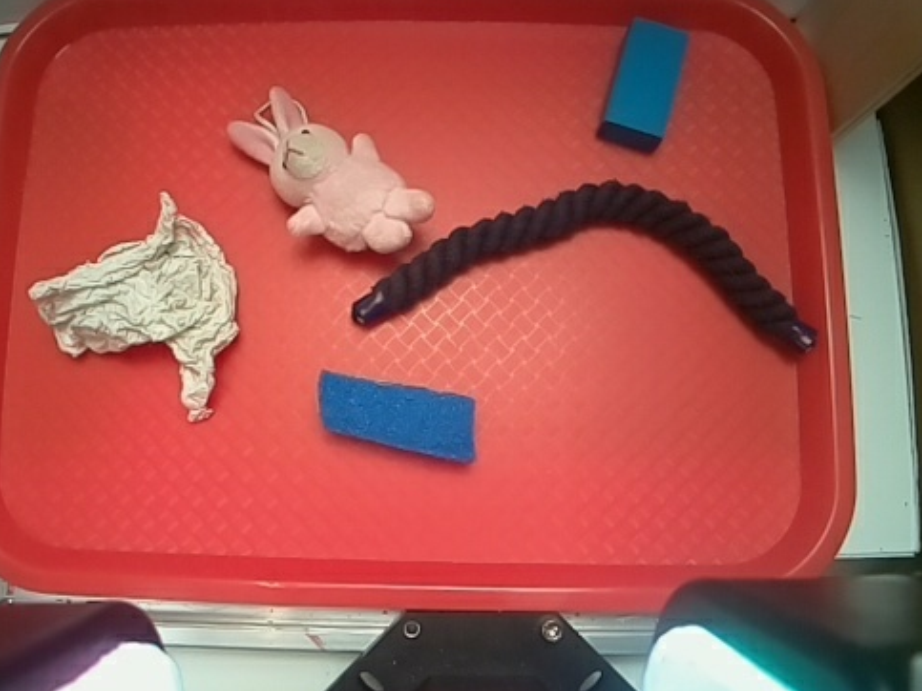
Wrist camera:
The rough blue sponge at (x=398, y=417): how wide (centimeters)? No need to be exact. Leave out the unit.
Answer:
3
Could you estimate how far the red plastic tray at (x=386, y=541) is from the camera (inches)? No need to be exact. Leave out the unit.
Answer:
11
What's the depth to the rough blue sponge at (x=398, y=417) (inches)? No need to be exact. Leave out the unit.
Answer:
11
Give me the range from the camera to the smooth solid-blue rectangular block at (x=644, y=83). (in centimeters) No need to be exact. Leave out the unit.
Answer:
29
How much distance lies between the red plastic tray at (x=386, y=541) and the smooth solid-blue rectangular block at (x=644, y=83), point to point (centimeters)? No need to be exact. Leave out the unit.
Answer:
25
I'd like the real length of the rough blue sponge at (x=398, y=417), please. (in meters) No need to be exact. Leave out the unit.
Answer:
0.07
